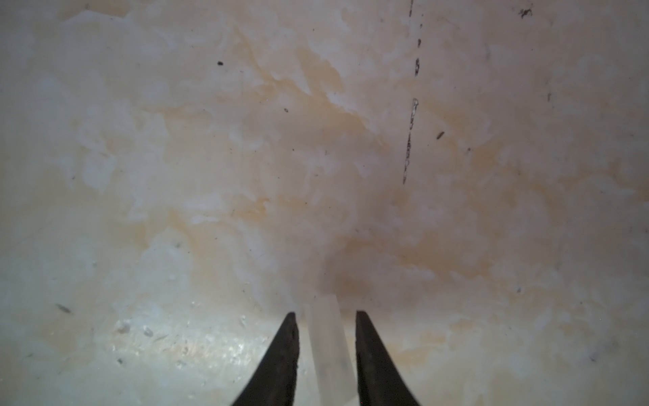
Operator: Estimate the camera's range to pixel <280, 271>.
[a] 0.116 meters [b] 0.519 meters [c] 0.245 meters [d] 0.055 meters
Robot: [a]
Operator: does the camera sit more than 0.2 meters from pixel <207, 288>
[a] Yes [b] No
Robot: [b]
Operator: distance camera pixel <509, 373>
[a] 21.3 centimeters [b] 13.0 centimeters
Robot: [b]
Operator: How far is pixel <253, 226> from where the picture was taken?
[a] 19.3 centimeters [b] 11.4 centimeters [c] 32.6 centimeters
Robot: [b]
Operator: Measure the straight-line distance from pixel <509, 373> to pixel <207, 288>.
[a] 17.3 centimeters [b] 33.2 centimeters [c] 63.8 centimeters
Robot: [a]
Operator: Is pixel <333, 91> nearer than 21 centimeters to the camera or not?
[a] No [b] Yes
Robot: [b]
